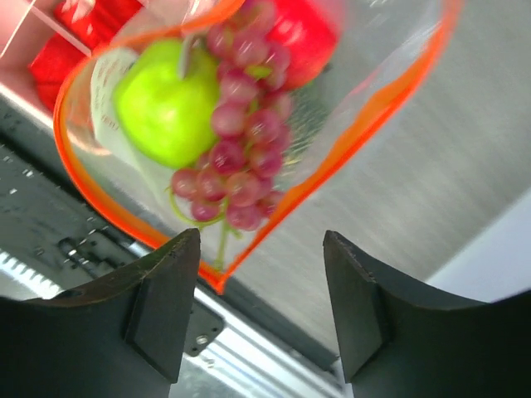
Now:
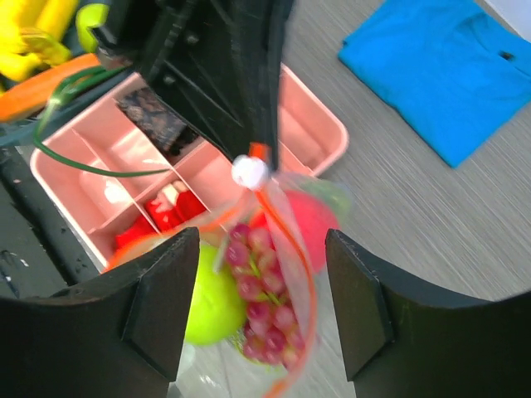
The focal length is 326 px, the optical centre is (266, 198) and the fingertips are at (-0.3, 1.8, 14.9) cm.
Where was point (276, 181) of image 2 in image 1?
out of view
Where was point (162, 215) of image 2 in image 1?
[83, 24]
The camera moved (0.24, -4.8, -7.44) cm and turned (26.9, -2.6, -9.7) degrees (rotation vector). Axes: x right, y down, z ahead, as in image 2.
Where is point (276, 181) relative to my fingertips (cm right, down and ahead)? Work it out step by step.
Same point in image 1: out of view, so can't triangulate
Depth ~ 17.6 cm
Right of the camera = (x - centre x) * depth / focal length = (276 - 266) * 17.6 / 326 = 0.5 cm
Down from the camera = (y - centre y) * depth / focal length = (181 - 198) * 17.6 / 326 = -0.9 cm
Offset = (right, down, depth) - fingertips = (0.5, -0.9, 17.6) - (-0.3, 1.8, 14.9) = (0.8, -2.7, 2.7) cm
If I closed now, would that point be between the fingertips? no
